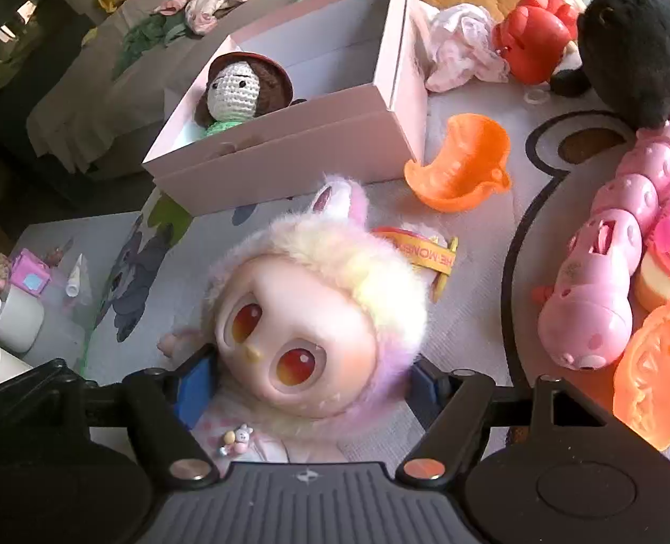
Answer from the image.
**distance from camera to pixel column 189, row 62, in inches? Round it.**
~40 inches.

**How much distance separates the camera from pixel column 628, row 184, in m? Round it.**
~0.13 metres.

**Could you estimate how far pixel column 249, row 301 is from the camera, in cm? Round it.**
~12 centimetres.

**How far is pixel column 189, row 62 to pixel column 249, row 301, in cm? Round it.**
~116 centimetres.

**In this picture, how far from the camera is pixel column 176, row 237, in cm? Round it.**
~31 centimetres.

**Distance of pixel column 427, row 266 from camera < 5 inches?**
No.

